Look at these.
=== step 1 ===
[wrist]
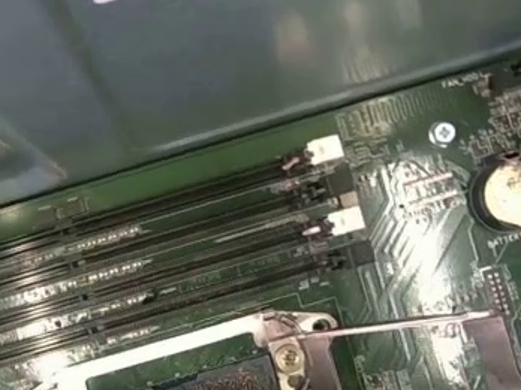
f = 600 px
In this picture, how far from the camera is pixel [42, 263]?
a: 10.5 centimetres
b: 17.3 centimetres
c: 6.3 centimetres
b: 17.3 centimetres
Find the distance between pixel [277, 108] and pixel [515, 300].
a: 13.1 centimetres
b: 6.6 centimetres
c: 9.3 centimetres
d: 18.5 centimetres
c: 9.3 centimetres
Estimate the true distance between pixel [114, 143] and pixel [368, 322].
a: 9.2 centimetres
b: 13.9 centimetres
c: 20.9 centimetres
a: 9.2 centimetres
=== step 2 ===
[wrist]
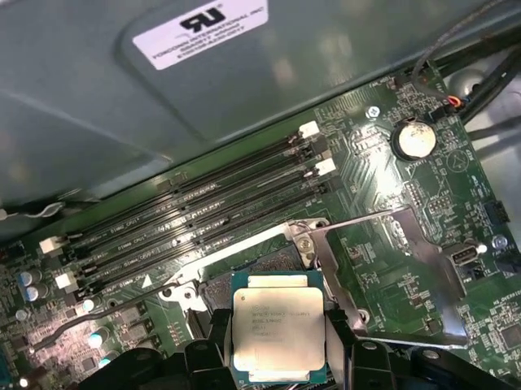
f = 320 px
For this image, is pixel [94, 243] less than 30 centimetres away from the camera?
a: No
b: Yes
b: Yes
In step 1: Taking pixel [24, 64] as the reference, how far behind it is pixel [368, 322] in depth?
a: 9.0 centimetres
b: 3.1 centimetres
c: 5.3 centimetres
a: 9.0 centimetres
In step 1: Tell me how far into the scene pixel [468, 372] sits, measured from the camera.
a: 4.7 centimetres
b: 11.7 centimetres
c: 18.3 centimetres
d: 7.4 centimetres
c: 18.3 centimetres
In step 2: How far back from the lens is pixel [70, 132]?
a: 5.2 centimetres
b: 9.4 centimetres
b: 9.4 centimetres
